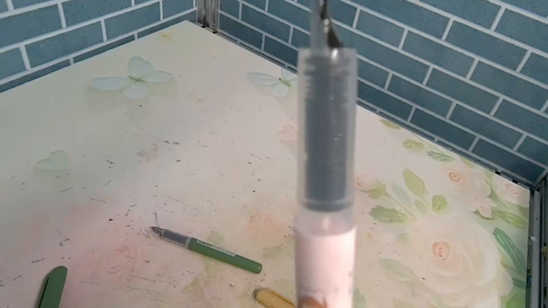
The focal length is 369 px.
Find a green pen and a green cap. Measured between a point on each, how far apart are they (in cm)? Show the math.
Green pen: at (215, 252), depth ≈ 39.3 cm
Green cap: at (48, 302), depth ≈ 32.2 cm
Offset in the image plane ≈ 12.8 cm
Depth offset = 39.3 - 32.2 = 7.1 cm
Distance = sqrt(offset in the image plane^2 + depth offset^2) = sqrt(12.8^2 + 7.1^2) = 14.6 cm
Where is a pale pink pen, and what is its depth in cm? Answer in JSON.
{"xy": [325, 283], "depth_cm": 7.2}
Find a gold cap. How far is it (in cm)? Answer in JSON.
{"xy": [276, 304], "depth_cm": 36.8}
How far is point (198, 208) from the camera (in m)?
0.433
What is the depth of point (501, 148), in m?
0.665
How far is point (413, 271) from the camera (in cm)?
43.8
